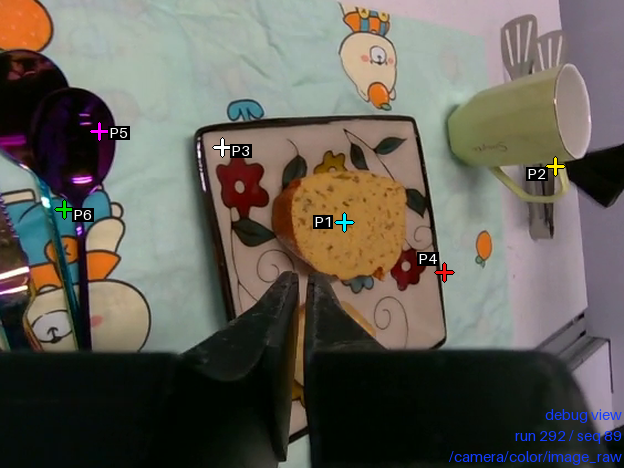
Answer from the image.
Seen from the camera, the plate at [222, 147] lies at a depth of 26 centimetres.
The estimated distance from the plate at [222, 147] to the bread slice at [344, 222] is 10 centimetres.
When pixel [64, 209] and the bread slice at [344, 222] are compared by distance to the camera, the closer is pixel [64, 209].
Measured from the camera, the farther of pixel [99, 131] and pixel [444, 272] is pixel [444, 272].
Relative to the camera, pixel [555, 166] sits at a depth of 39 centimetres.
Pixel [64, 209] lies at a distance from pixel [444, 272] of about 34 centimetres.
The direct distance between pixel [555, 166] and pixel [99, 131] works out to 37 centimetres.
